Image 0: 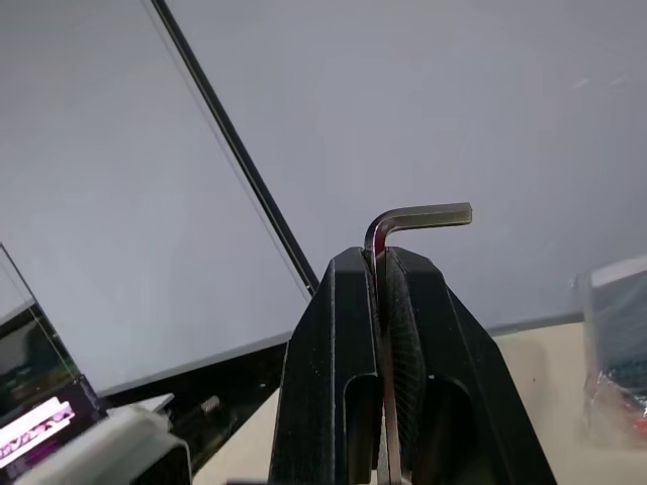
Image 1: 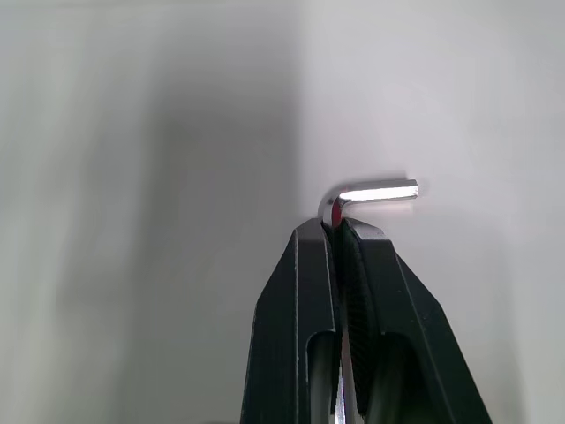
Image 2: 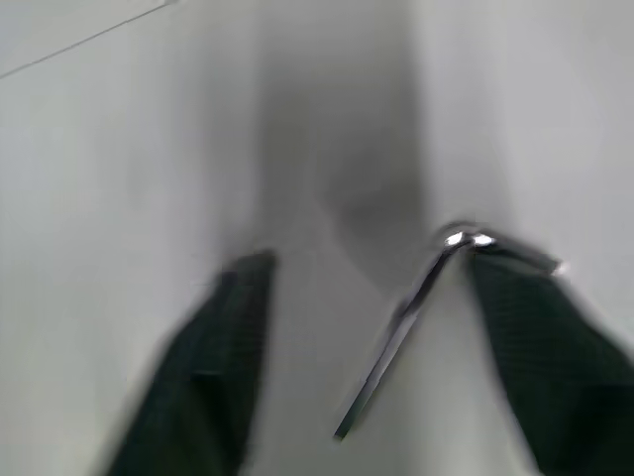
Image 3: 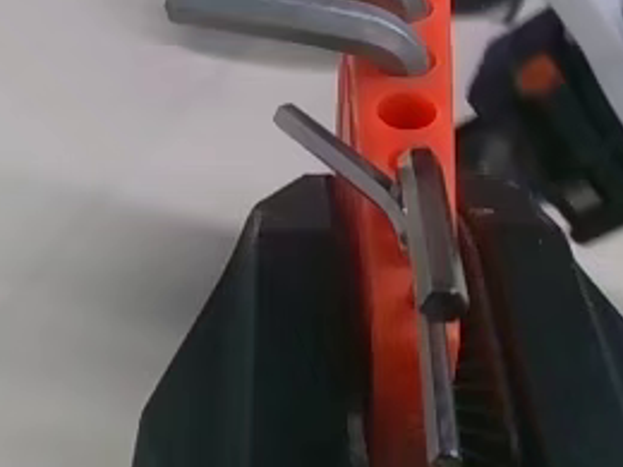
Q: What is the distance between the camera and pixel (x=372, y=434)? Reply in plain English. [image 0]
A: Close to 6.2 cm.
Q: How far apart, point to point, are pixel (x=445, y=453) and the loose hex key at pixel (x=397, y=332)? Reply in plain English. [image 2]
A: ~2.7 cm
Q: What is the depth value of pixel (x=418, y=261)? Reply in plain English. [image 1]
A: Its depth is about 9.6 cm.
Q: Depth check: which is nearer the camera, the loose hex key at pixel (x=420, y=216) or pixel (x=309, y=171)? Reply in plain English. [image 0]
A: the loose hex key at pixel (x=420, y=216)
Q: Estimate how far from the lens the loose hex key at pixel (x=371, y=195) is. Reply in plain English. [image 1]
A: Its depth is about 10.2 cm.
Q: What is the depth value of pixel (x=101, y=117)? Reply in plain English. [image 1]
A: 11.2 cm from the camera.
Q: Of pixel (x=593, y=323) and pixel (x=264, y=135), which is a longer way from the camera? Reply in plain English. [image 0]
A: Looks like pixel (x=264, y=135).
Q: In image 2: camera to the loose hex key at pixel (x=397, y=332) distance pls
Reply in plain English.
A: Its depth is about 9.2 cm.
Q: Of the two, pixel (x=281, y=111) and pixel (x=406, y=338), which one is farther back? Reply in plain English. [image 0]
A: Looks like pixel (x=281, y=111).
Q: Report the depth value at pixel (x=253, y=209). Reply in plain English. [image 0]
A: It's about 95.9 cm away.
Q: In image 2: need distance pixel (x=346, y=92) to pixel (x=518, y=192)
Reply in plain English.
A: approx 5.5 cm
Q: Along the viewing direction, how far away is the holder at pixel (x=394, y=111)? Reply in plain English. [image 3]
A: I'd estimate 8.4 cm.
